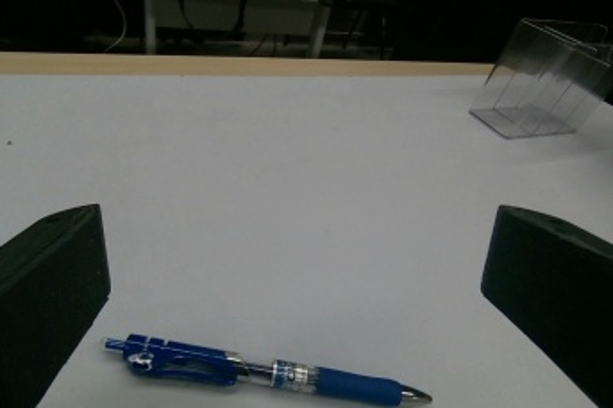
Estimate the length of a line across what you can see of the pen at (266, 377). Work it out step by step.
Real size ≈ 14.5 cm
Endpoints: (108, 349), (421, 405)
Size in pixels = sqrt((421 - 108)^2 + (405 - 349)^2) = 318 px
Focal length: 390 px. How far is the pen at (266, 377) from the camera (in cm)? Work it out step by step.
Depth = focal length * real size / size in pixels = 390 * 14.5 / 318 = 17.8 cm
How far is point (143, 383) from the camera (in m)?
0.168
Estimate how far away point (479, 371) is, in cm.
20.2
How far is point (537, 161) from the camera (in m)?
0.389
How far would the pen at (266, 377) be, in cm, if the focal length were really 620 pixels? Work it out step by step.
Depth = focal length * real size / size in pixels = 620 * 14.5 / 318 = 28.3 cm
